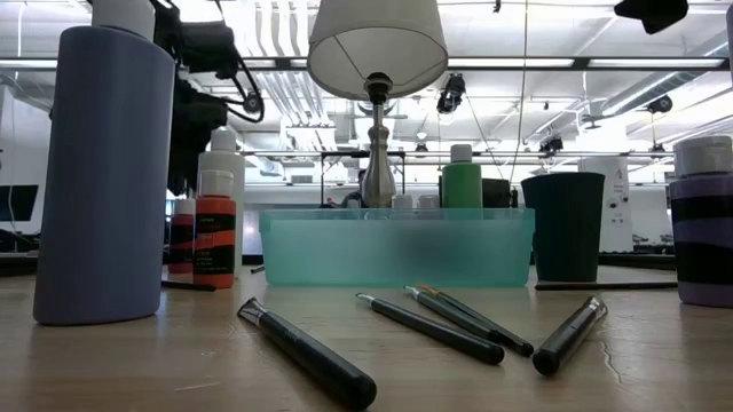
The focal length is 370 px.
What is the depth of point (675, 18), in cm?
43.7
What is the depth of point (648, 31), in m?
0.468
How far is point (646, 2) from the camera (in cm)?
41.9
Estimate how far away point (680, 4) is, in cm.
43.6
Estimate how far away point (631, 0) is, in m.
0.417
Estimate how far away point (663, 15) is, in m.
0.422
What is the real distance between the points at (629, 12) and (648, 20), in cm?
3.5
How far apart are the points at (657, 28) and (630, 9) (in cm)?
7.3
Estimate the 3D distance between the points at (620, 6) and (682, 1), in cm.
9.1
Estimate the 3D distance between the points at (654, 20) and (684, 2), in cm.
4.6
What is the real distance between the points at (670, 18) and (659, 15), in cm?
2.0
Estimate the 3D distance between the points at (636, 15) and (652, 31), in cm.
6.9
